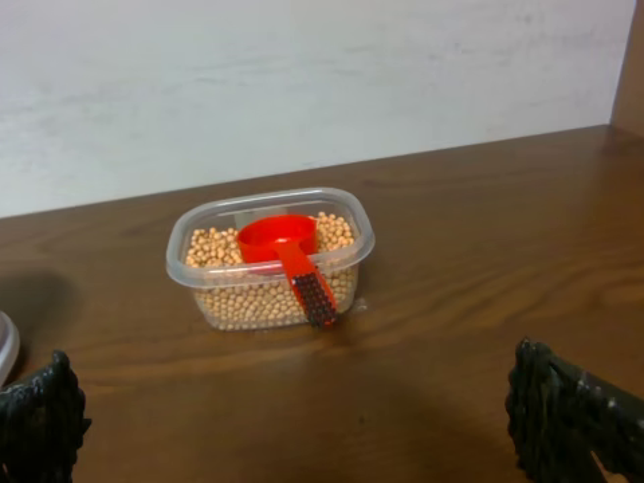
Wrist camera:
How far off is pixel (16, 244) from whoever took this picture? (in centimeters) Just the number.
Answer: 50.5
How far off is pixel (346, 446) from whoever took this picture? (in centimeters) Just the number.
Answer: 26.3
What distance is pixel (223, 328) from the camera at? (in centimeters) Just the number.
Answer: 34.2
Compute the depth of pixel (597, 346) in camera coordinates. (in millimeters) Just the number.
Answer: 318
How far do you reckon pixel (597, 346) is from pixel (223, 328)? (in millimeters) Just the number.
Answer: 271
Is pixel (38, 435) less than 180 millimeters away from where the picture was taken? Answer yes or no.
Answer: Yes
